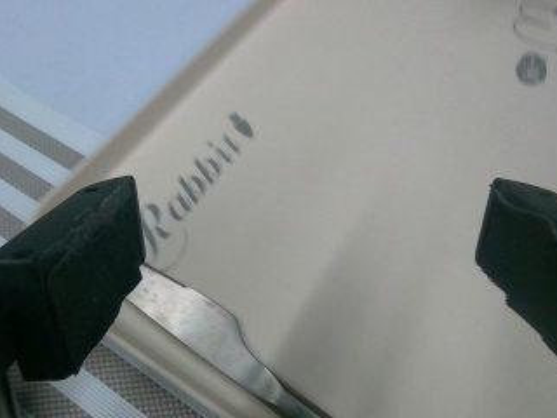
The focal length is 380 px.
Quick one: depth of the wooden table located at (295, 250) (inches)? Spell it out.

can't see any wooden table

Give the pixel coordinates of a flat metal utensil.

(202, 331)

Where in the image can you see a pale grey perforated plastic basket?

no pale grey perforated plastic basket in view

